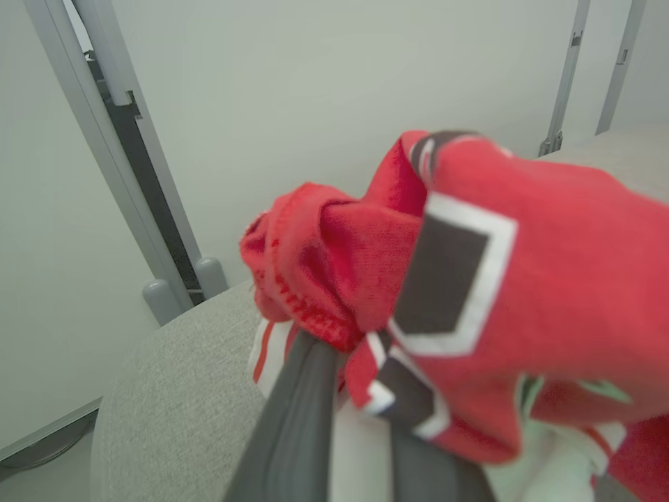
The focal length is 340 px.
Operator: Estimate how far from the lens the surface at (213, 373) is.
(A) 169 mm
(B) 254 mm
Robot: (B) 254 mm
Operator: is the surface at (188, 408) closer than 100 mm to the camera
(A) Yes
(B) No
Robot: (B) No
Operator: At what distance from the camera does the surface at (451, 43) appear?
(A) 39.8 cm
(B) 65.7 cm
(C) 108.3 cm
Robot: (B) 65.7 cm
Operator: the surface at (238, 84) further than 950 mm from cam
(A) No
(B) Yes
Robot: (A) No
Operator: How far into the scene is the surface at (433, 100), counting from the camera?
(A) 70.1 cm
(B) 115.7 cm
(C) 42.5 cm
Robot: (A) 70.1 cm
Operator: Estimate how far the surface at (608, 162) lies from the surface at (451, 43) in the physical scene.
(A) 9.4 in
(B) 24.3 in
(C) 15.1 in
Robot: (C) 15.1 in
